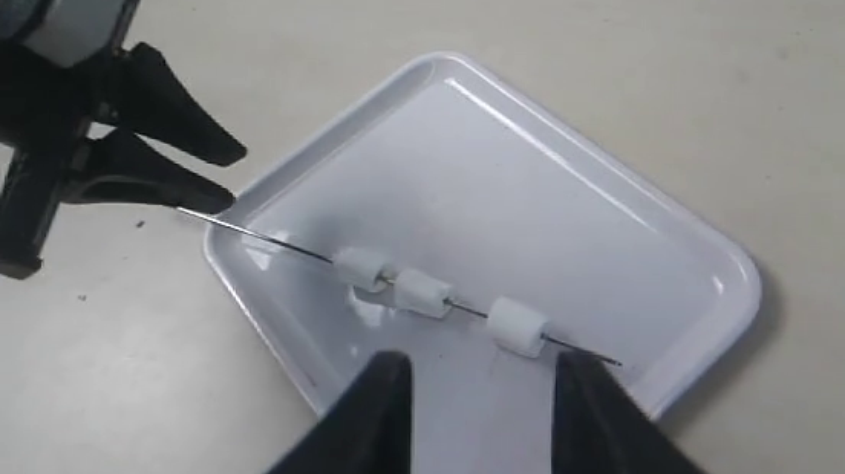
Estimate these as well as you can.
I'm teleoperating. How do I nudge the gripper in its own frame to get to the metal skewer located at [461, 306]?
10 mm to the left, 102 mm down, 225 mm forward
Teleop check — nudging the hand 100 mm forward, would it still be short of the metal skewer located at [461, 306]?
yep
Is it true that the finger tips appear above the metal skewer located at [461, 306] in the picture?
nope
